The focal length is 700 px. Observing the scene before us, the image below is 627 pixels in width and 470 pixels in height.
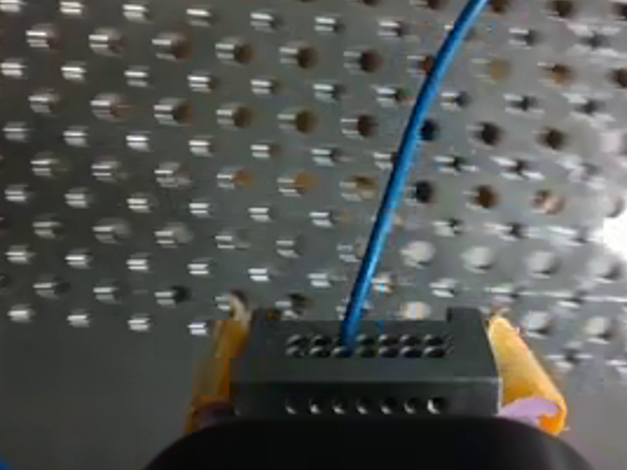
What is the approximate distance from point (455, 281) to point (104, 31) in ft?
0.45

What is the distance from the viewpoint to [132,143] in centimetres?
23.1

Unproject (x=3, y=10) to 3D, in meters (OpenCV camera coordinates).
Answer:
(-0.097, -0.071, 0.230)

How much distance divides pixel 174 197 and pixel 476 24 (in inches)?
4.34

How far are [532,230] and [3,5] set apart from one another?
18.2 centimetres

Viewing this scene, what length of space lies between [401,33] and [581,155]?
68 mm

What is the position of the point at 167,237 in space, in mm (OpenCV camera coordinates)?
(-48, 1, 233)

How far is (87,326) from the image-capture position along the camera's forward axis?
24.0 cm

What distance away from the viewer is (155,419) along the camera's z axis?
0.24m

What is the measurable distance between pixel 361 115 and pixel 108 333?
0.362ft

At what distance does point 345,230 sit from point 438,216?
31 mm

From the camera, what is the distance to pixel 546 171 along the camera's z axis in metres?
0.22

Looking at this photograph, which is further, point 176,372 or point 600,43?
point 176,372

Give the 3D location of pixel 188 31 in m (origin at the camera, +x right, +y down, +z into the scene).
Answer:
(-0.039, -0.064, 0.226)

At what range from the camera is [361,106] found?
8.77 inches

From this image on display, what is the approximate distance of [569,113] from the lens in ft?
0.71

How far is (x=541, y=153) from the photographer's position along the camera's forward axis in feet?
0.72

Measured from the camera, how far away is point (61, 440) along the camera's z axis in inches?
9.65

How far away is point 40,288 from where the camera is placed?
0.24 m
